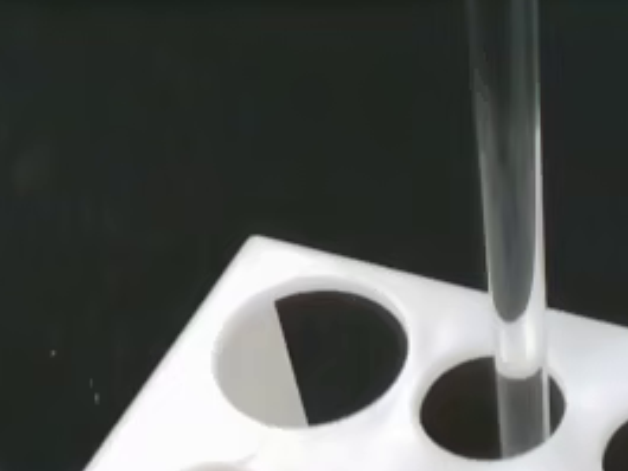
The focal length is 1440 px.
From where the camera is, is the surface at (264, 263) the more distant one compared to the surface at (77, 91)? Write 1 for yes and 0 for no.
0
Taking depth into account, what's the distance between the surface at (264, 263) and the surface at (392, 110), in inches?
6.6
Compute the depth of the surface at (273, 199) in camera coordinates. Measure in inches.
15.2
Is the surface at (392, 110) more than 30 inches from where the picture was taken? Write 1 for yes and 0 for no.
0
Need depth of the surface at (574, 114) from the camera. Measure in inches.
15.5
